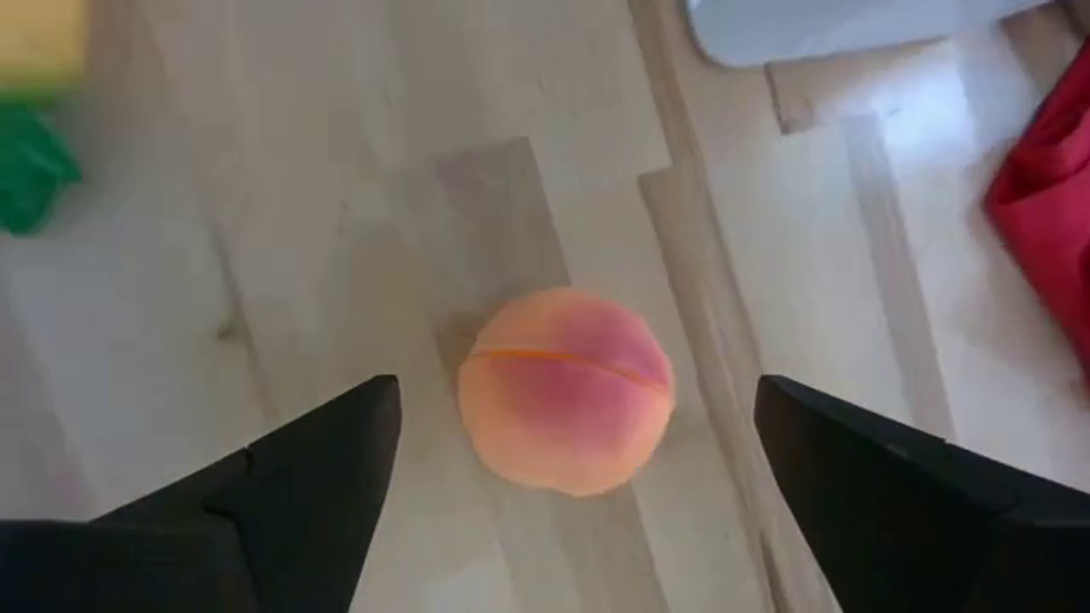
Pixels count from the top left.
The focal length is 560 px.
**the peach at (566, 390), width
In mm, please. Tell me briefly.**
Measured across, the peach at (566, 390) comes to 52 mm.

